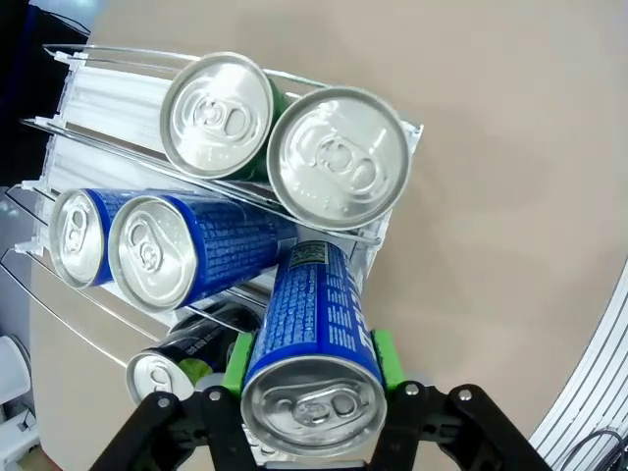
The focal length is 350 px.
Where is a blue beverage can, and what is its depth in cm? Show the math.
Location: (305, 303)
Opposite edges: (251, 355), (372, 341)
Size in the image = √((372 − 251)² + (355 − 341)²) = 122 px
Physical size ≈ 4.2 cm
Distance = focal length × physical size / size in the image = 350 × 4.2 / 122 = 12.0 cm
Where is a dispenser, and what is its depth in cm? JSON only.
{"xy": [108, 94], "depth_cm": 29.2}
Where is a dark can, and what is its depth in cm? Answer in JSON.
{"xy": [162, 374], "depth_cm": 17.1}
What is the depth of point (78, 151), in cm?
30.8
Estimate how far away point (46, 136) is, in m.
0.312
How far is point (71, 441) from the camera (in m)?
0.380
